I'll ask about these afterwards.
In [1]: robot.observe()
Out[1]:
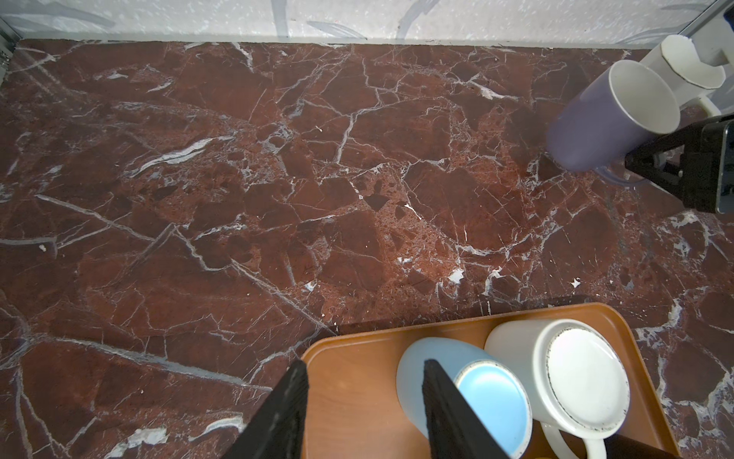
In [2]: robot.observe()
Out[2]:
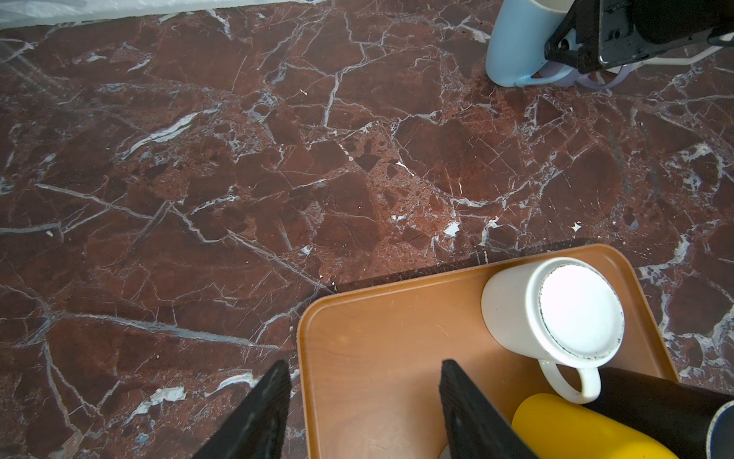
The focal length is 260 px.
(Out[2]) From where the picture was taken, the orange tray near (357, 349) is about 26.7cm away.
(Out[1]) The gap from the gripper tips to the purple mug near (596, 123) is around 34.8cm.
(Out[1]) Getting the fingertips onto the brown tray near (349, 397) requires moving 1.4cm left, 16.6cm down and 9.7cm forward.
